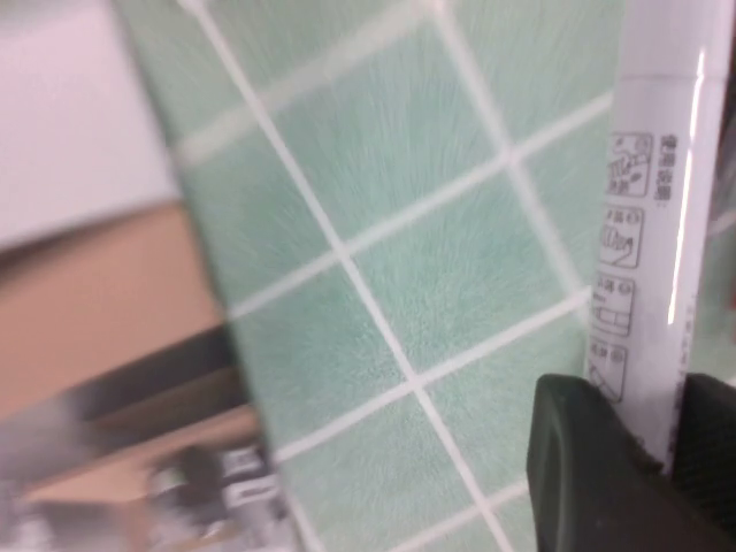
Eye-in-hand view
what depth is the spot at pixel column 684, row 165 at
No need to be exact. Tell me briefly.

Estimated at 10 cm.

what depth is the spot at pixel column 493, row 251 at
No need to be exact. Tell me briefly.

Estimated at 18 cm.

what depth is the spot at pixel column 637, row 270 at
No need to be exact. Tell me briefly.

Estimated at 10 cm.

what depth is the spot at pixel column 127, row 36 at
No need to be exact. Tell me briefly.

Estimated at 16 cm.

